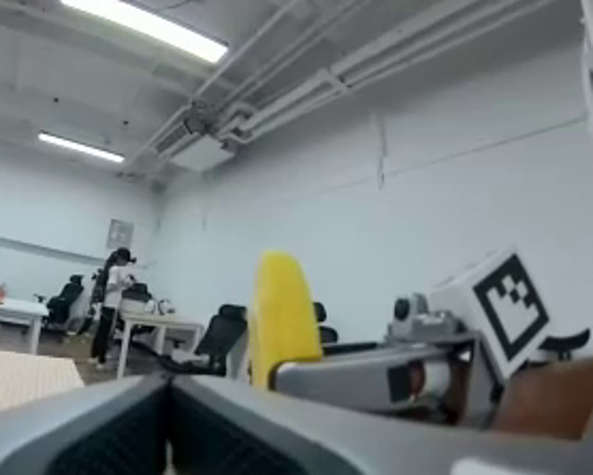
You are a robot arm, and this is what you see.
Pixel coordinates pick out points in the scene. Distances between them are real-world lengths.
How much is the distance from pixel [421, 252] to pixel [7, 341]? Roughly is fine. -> approx 4.3m
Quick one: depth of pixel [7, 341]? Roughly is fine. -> Roughly 2.7m.
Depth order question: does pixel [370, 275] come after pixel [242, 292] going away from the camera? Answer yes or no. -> No.
